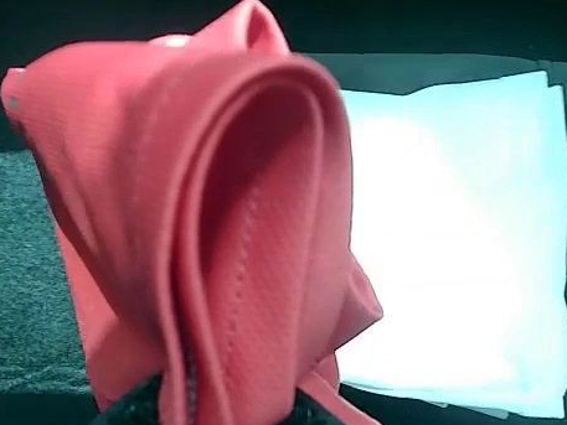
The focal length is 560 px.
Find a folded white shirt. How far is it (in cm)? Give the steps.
Pixel: (454, 233)
Endpoints: (454, 84), (454, 403)
Size in pixels = 403 - 84 = 319 px
Real size: about 15.9 cm
Distance = focal length * real size / size in pixels = 560 * 15.9 / 319 = 27.9 cm
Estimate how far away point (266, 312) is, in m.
0.103
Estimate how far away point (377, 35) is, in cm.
28.4
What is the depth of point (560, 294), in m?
0.283
